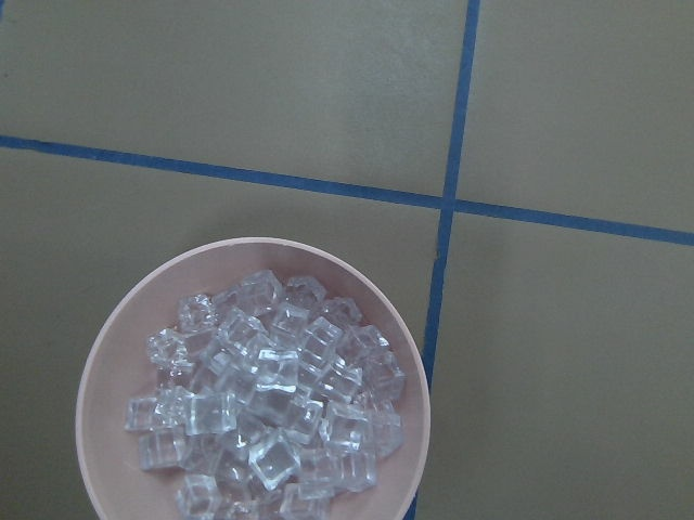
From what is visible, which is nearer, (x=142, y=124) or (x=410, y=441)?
(x=410, y=441)

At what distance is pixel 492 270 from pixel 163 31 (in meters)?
0.340

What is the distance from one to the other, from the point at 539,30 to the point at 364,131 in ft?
0.558

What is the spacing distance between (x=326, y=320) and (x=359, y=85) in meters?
0.203

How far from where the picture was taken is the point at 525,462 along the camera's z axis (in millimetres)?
368

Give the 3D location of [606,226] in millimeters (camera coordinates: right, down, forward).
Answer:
(202, -25, 392)

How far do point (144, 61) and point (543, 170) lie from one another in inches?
13.51

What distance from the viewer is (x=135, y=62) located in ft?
1.391

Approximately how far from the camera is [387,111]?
41.1 centimetres

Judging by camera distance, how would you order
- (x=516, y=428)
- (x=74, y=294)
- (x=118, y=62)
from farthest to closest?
1. (x=118, y=62)
2. (x=74, y=294)
3. (x=516, y=428)

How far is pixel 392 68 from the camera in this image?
0.417m

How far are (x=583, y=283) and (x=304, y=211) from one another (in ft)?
0.736

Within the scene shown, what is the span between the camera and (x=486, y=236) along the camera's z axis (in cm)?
39.4

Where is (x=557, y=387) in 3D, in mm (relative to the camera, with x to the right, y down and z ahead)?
(157, 97, 375)

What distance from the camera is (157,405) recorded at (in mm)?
329

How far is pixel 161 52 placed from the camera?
42.5 centimetres

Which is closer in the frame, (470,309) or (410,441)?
(410,441)

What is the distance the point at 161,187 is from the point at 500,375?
0.305 metres

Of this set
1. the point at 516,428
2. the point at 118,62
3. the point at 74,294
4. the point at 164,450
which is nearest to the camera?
the point at 164,450

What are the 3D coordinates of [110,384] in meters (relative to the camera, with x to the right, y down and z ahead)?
(-0.148, 0.078, 0.310)

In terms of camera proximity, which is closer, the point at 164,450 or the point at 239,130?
the point at 164,450

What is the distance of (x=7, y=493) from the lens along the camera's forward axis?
1.230 ft

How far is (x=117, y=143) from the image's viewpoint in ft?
1.358
